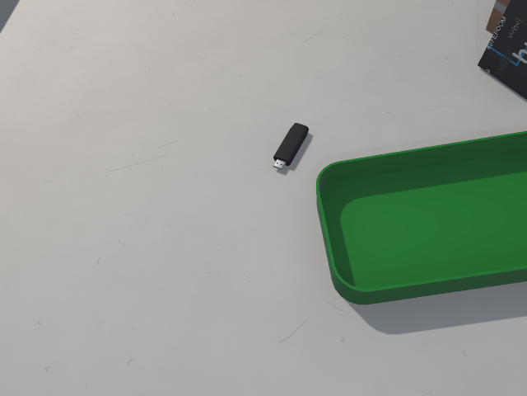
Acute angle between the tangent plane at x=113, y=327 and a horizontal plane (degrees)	0
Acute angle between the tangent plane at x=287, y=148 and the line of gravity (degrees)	89
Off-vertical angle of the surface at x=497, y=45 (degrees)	11
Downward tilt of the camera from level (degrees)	58
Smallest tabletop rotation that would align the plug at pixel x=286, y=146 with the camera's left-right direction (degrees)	62
